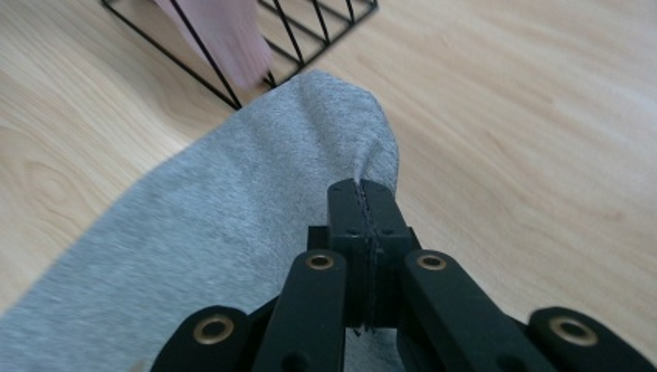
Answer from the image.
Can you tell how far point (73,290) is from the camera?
Approx. 18.7 centimetres.
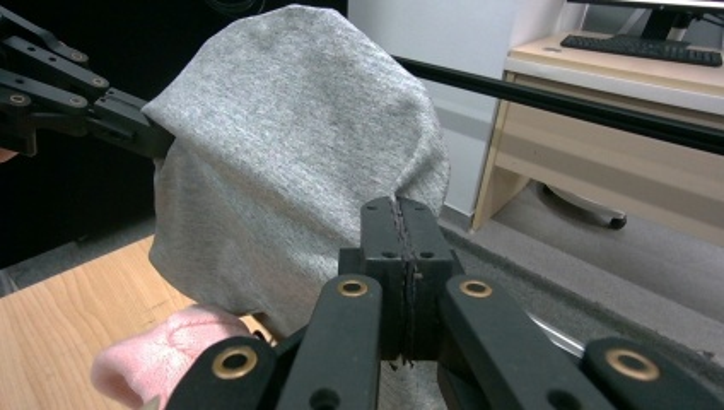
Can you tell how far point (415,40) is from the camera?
Approx. 137.9 centimetres.
